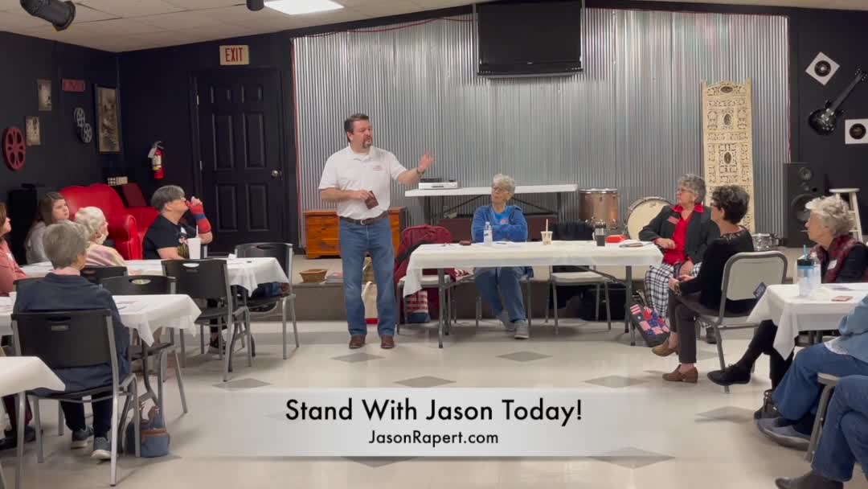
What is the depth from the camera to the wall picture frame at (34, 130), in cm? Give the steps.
Edge pixels: (32, 115), (33, 146)
True span across the line of sight ≈ 30.8 cm
Apparent span = √((33 − 32)² + (146 − 115)²) = 31 px
Focal length ≈ 1010 px
Depth = focal length × true span / apparent span = 1010 × 30.8 / 31 = 1003.5 cm
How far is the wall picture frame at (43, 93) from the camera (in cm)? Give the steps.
Edge pixels: (44, 79), (45, 111)
True span across the line of sight ≈ 33.4 cm
Apparent span = √((45 − 44)² + (111 − 79)²) = 32 px
Depth = focal length × true span / apparent span = 1010 × 33.4 / 32 = 1054.2 cm
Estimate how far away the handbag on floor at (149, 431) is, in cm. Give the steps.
Edge pixels: (154, 405), (154, 458)
True span across the line of sight ≈ 22.9 cm
Apparent span = 458 − 405 = 53 px
Depth = focal length × true span / apparent span = 1010 × 22.9 / 53 = 436.4 cm
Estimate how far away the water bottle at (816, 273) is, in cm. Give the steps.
Edge pixels: (815, 250), (816, 291)
True span across the line of sight ≈ 17.3 cm
Apparent span = √((816 − 815)² + (291 − 250)²) = 41 px
Depth = focal length × true span / apparent span = 1010 × 17.3 / 41 = 426.2 cm
